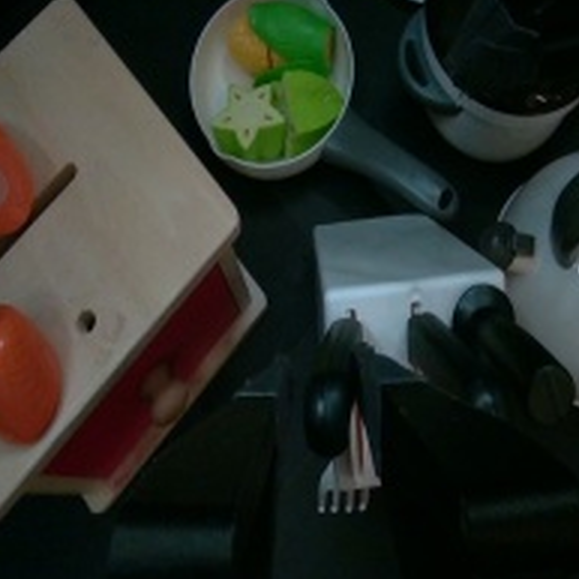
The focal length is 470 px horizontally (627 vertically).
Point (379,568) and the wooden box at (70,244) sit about 20.2 centimetres from each other.
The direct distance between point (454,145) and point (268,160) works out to 11.8 centimetres.
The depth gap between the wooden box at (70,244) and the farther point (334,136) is 7.9 centimetres.
